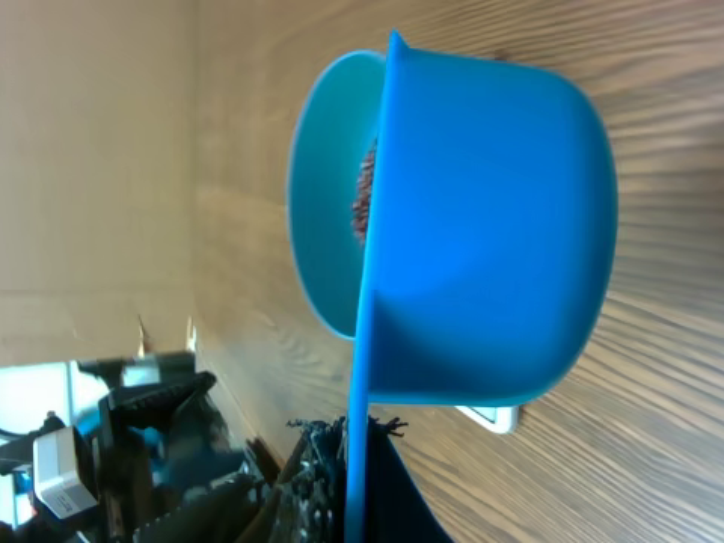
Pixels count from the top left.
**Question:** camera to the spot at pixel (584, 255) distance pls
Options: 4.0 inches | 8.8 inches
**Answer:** 4.0 inches

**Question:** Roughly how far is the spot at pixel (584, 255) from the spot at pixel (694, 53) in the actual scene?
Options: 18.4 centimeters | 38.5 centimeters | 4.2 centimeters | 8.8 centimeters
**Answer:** 18.4 centimeters

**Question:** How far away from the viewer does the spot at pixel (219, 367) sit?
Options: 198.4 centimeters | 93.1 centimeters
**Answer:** 93.1 centimeters

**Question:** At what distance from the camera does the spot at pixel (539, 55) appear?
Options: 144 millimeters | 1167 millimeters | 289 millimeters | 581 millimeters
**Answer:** 289 millimeters

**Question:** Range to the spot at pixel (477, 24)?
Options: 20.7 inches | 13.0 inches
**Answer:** 13.0 inches

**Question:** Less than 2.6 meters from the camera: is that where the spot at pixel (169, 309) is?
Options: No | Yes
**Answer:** Yes

